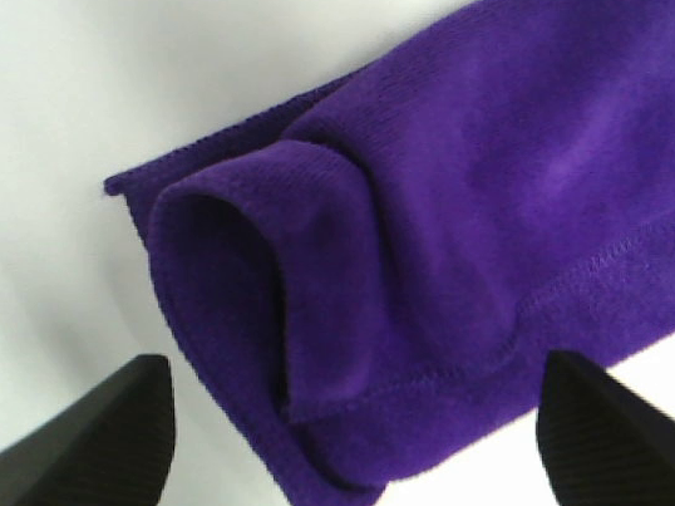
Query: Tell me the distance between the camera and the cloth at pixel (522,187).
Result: 7.4 inches.
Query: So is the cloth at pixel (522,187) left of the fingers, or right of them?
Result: I'd say right.
